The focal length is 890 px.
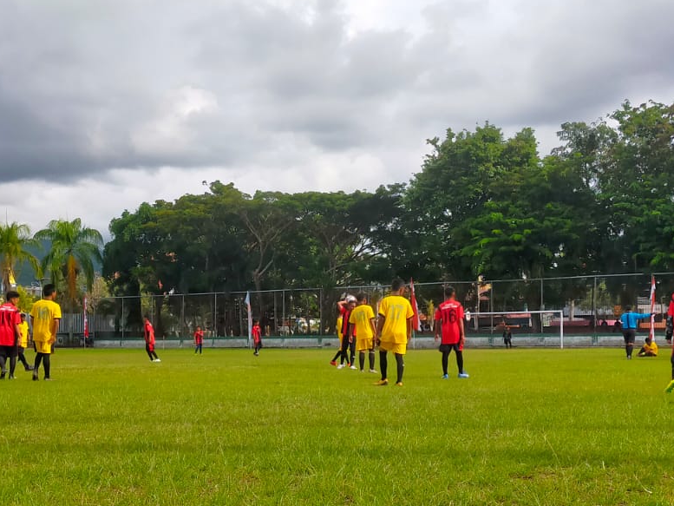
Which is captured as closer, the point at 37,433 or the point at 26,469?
the point at 26,469

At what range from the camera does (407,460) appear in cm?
640

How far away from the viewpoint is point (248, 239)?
198ft

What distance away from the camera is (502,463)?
622 centimetres

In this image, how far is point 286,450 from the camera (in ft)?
22.5

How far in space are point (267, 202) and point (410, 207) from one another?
9610 millimetres

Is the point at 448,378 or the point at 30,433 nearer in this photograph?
the point at 30,433

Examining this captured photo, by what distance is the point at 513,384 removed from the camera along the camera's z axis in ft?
48.5

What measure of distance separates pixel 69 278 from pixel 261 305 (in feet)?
44.0

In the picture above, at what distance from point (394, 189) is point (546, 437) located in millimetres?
53254

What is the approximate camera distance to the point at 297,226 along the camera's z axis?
2355 inches

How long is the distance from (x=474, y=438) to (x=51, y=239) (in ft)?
174

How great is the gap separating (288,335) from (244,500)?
47727mm

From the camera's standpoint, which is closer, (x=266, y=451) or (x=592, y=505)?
(x=592, y=505)

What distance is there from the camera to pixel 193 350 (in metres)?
50.5

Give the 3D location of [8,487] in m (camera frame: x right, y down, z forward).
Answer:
(-2.05, 1.46, 5.38)

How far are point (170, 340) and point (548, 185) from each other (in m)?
25.5

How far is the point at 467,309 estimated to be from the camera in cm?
4850

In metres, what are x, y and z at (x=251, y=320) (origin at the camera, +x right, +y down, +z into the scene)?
(-4.88, 3.87, 50.17)

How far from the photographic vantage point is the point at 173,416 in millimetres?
9809

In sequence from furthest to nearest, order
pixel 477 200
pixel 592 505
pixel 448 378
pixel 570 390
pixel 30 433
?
pixel 477 200, pixel 448 378, pixel 570 390, pixel 30 433, pixel 592 505

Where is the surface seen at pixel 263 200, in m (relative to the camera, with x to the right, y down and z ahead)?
(-4.99, -3.42, 60.47)

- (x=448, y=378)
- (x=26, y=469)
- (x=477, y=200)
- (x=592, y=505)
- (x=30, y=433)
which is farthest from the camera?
(x=477, y=200)
